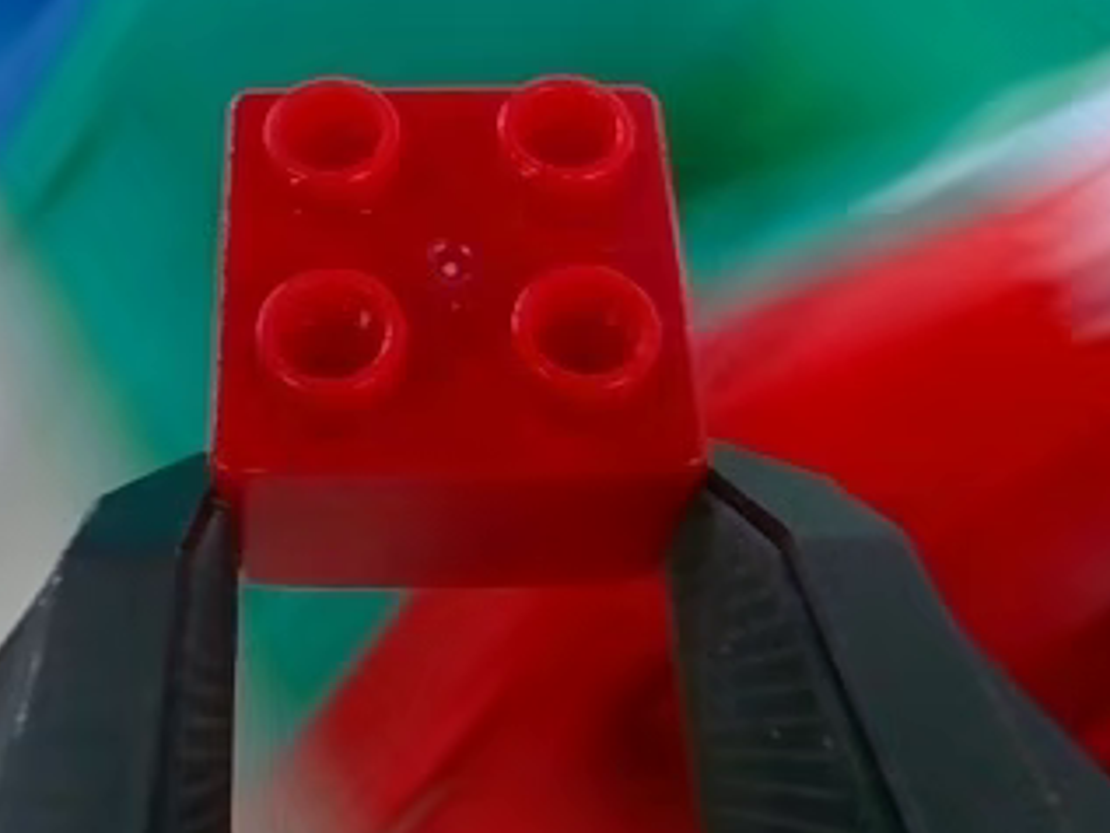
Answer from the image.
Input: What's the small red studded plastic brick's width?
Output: About 3.1 cm across.
